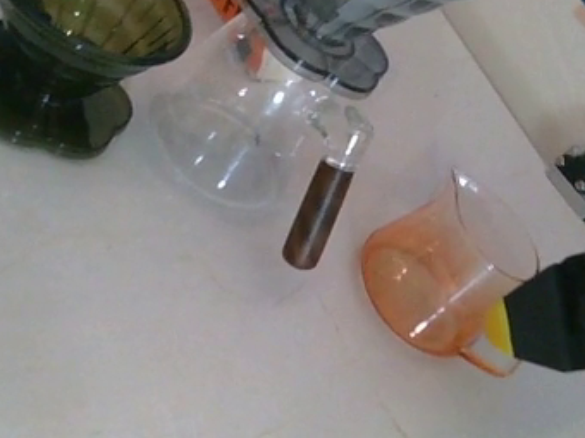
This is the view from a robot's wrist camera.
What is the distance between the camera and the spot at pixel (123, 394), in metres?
That's 0.310 metres.
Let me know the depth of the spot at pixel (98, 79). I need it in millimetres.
Approximately 344 millimetres.
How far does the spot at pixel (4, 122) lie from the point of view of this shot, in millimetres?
About 354 millimetres.
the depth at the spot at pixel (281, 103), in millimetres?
That's 380 millimetres.
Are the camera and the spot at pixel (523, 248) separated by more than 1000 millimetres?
No
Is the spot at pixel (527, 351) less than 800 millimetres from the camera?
Yes
